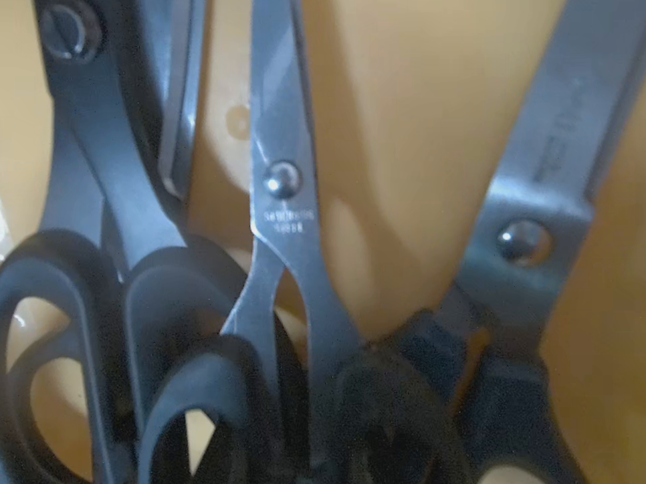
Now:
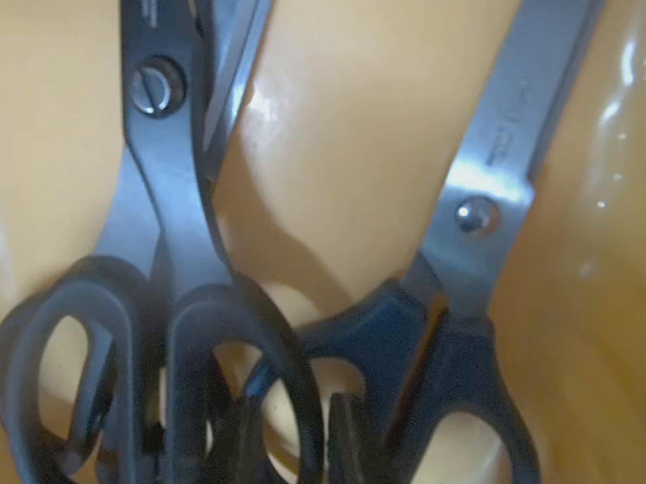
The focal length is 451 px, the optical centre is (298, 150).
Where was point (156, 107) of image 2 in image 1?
moved
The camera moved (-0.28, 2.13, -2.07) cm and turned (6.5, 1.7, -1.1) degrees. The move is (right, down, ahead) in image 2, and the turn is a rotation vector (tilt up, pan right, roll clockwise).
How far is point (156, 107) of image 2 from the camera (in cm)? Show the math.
Match in image 1: it moved, so can't triangulate
Estimated depth ≈ 8.4 cm
